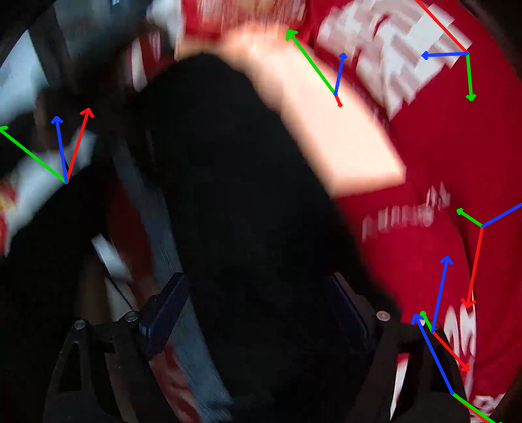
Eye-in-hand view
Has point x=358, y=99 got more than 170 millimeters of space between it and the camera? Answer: yes
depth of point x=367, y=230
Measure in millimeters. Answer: 238
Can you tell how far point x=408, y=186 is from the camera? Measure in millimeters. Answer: 278
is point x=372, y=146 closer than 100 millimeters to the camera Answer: no
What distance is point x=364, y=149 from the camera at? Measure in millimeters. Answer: 266
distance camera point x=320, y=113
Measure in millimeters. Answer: 280
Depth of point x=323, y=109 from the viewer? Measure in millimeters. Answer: 284
